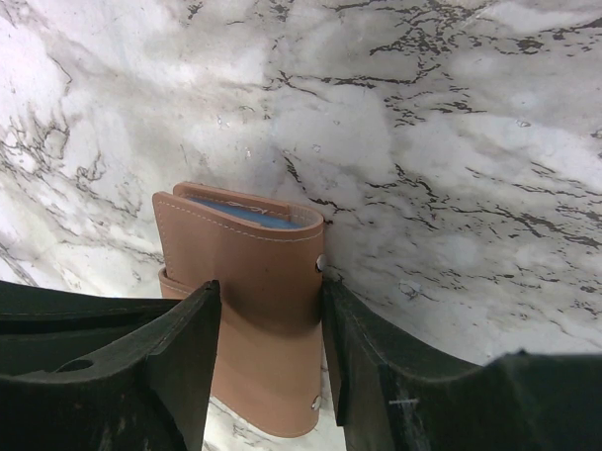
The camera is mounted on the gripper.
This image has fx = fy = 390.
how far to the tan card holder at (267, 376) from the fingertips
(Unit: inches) About 1.5 inches.
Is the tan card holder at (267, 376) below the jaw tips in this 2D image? Yes.
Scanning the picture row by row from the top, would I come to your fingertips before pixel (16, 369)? Yes.
